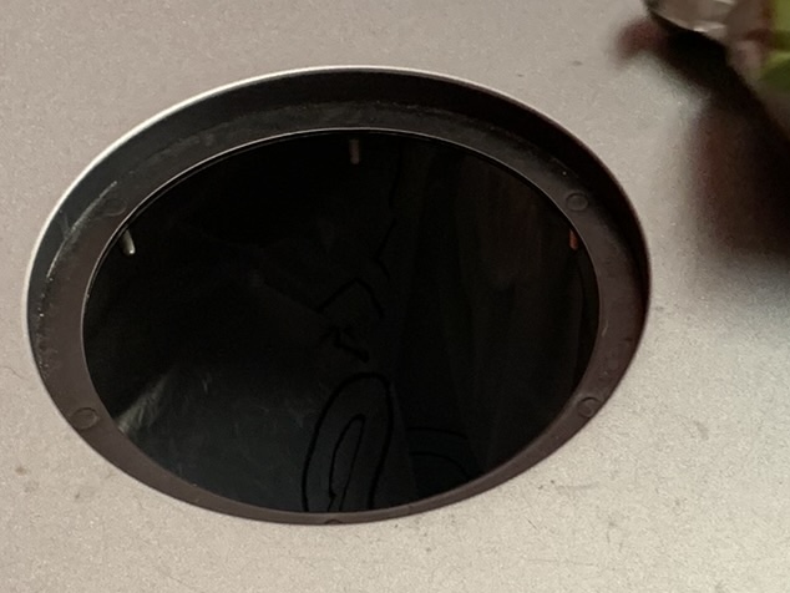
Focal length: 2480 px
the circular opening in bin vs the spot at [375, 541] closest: the spot at [375, 541]
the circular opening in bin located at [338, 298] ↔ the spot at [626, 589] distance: 29 centimeters
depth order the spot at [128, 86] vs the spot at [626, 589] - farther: the spot at [128, 86]
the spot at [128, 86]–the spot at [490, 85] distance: 13 centimeters
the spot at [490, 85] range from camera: 89 centimeters
